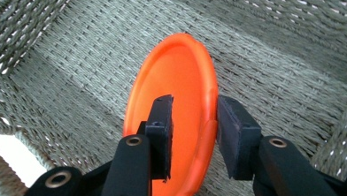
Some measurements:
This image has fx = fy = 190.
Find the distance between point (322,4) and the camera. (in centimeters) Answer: around 16.7 cm
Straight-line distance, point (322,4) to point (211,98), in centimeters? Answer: around 15.4 cm
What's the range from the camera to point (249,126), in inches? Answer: around 2.8 in
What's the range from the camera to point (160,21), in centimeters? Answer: around 25.3 cm
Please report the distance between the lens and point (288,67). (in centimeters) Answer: around 20.5 cm
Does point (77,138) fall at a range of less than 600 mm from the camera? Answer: yes
